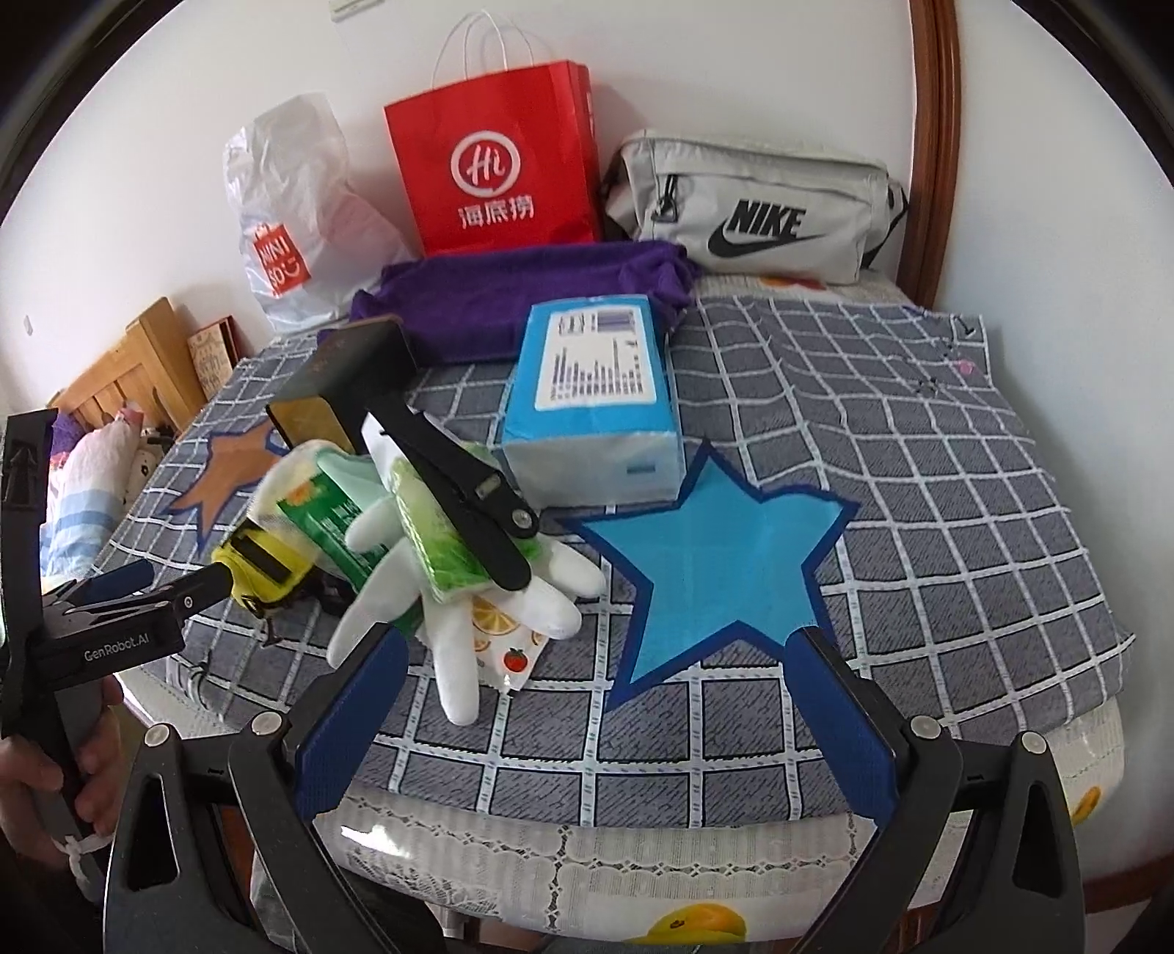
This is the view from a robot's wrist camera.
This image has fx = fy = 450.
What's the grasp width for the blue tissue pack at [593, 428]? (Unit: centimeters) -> I'd put it at 8.8 cm.
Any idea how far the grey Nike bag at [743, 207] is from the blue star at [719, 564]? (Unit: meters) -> 0.420 m
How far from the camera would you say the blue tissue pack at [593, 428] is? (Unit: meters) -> The camera is 0.221 m from the blue tissue pack at [593, 428].
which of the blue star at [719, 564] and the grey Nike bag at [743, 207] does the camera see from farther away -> The grey Nike bag, it's more distant.
